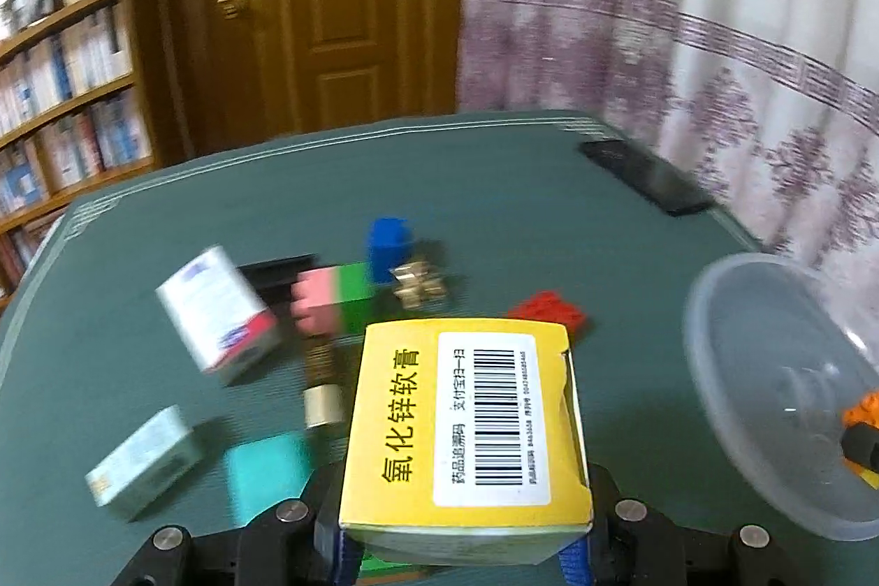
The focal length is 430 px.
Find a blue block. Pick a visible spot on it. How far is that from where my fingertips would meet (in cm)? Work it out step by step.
Where the fingertips would meet: pixel (456, 432), depth ~ 13.1 cm
Blue block: pixel (391, 242), depth ~ 27.4 cm
Forward = object depth - fingertip depth = 27.4 - 13.1 = 14.3 cm
Right of the fingertips ~ -4.2 cm
Down from the fingertips ~ -8.5 cm
Straight-line distance = sqrt(forward**2 + right**2 + down**2) = sqrt(14.3**2 + (-4.2)**2 + (-8.5)**2) = 17.2 cm
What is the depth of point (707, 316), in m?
0.239
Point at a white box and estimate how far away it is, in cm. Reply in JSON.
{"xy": [220, 317], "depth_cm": 22.3}
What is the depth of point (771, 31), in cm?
38.4
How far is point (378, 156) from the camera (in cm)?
44.2
